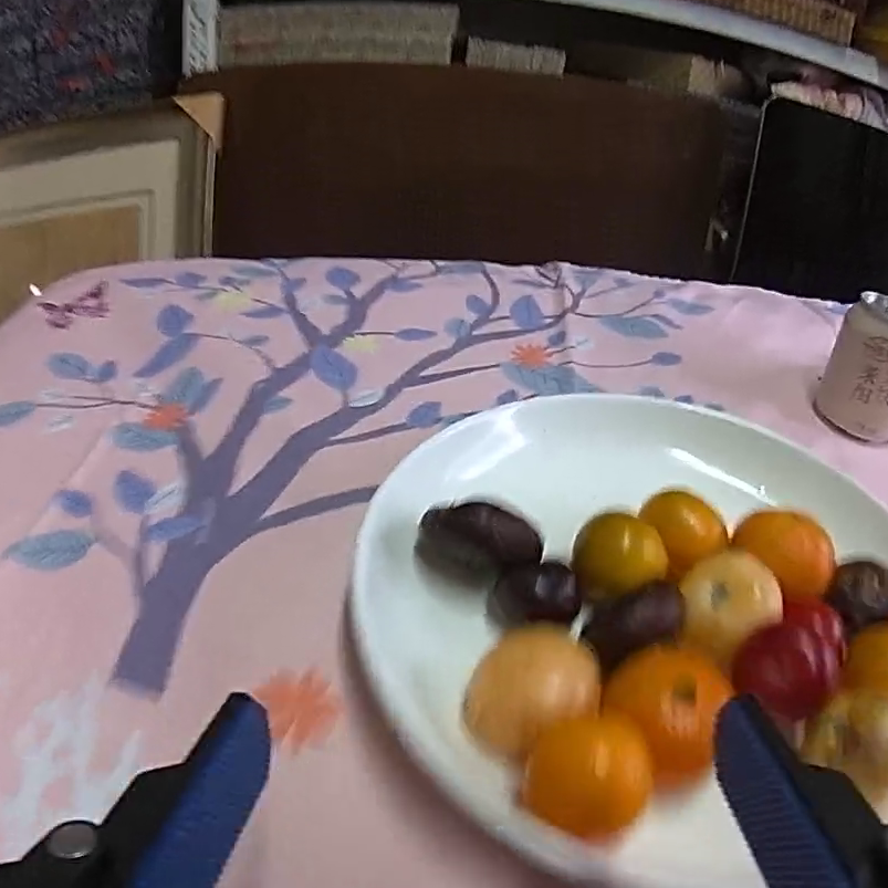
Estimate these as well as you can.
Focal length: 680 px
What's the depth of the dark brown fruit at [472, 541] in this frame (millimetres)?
around 246 mm
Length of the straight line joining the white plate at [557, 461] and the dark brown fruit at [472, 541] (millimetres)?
around 91 mm
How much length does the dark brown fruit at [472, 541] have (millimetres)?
around 46 mm
